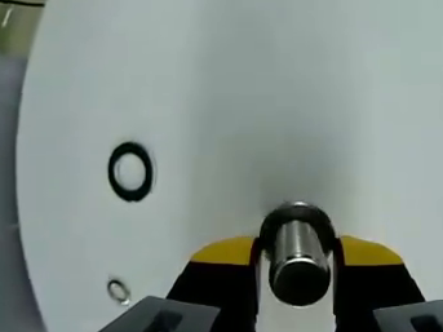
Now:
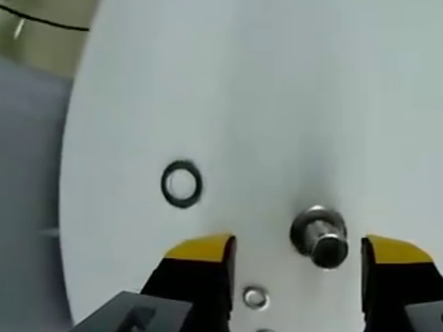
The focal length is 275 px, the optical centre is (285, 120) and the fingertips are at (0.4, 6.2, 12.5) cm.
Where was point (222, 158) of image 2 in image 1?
[183, 144]
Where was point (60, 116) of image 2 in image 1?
[15, 100]
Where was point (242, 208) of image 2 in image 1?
[205, 203]
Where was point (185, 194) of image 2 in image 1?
[134, 183]
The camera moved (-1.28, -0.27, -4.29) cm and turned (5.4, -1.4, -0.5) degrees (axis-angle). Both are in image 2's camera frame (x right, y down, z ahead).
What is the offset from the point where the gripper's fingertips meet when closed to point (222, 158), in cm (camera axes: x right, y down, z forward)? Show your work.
Same point in image 1: (183, 144)
Lens distortion: too large to triangulate
Depth by eye ≈ 18.8 cm
Right of the camera = (x - centre x) * depth / focal length = (222 - 285) * 18.8 / 275 = -4.3 cm
Down from the camera = (y - centre y) * depth / focal length = (158 - 120) * 18.8 / 275 = 2.6 cm
From the fingertips = (right, down, depth) - fingertips = (-4.3, 2.6, 18.8) - (0.4, 6.2, 12.5) = (-4.7, -3.6, 6.3) cm
Would the fingertips close on that exact spot? no
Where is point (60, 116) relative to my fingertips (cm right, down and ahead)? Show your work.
Same point in image 1: (15, 100)
Lens distortion: too large to triangulate
Depth by eye ≈ 20.7 cm
Right of the camera ≈ -22.6 cm
Down from the camera ≈ -0.3 cm
From the fingertips = (right, down, depth) - fingertips = (-22.6, -0.3, 20.7) - (0.4, 6.2, 12.5) = (-23.0, -6.5, 8.2) cm
Would the fingertips close on that exact spot? no
